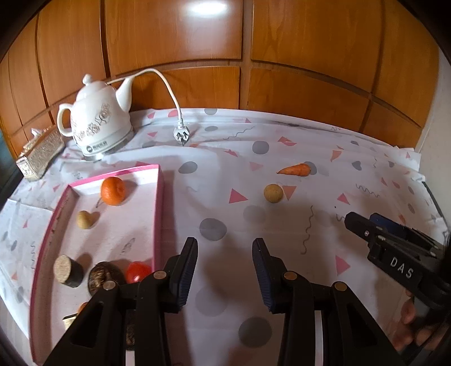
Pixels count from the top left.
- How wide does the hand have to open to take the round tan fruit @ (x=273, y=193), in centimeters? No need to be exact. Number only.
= 3
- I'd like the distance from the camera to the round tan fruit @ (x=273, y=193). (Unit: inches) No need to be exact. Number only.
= 9
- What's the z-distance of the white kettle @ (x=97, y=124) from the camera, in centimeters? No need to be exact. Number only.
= 26
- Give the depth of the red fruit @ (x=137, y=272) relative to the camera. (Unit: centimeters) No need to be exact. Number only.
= 13
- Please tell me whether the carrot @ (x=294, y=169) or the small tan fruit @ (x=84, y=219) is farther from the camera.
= carrot
